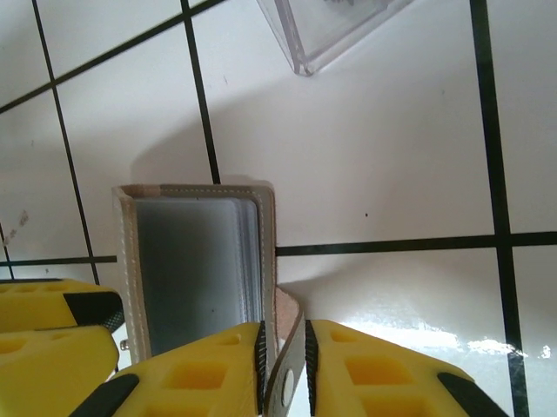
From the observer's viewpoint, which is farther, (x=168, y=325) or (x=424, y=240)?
(x=168, y=325)

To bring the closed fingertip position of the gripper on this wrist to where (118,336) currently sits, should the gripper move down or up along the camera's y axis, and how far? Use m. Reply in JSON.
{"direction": "down", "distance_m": 0.037}

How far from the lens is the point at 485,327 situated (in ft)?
0.345

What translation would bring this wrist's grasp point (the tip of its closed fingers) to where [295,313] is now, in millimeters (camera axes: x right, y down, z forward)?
(5, 5, 41)

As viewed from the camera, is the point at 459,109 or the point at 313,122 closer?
the point at 459,109

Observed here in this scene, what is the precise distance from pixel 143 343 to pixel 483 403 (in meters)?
0.148

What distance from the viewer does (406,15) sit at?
0.332ft

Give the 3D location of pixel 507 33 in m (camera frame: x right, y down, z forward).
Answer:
(0.061, -0.048, 0.091)

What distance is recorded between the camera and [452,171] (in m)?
0.102

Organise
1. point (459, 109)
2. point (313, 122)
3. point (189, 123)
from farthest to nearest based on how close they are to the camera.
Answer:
point (189, 123)
point (313, 122)
point (459, 109)

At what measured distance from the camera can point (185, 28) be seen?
5.48 inches

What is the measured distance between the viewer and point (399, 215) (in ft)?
0.367

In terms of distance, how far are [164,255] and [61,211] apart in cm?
9.5

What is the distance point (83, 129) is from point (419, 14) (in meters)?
0.166

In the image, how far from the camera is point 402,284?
0.115m

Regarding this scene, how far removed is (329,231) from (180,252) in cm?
6.7

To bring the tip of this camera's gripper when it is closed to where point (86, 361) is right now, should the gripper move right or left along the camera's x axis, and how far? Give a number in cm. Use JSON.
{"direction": "left", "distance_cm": 6.4}

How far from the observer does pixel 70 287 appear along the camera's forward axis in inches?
6.00

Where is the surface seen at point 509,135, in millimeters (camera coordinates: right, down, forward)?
(64, -21, 94)

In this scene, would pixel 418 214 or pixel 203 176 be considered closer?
pixel 418 214

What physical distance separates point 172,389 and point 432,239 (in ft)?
0.282

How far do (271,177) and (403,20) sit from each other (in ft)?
0.219

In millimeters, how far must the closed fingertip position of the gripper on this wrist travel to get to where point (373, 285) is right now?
42

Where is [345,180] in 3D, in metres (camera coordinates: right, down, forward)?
(0.023, -0.011, 0.118)

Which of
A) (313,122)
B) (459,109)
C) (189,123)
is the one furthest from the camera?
(189,123)

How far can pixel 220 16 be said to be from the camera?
0.429 ft

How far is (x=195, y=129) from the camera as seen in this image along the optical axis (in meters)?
0.145
